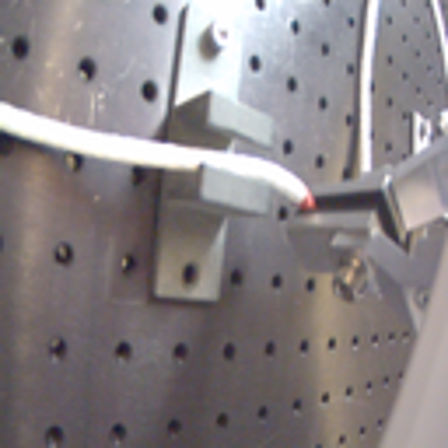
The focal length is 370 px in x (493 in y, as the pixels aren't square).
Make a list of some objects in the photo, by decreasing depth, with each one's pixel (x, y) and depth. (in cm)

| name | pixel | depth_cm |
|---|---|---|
| metal screw | [218, 36] | 13.9 |
| metal screw | [64, 253] | 12.2 |
| metal screw | [57, 344] | 12.0 |

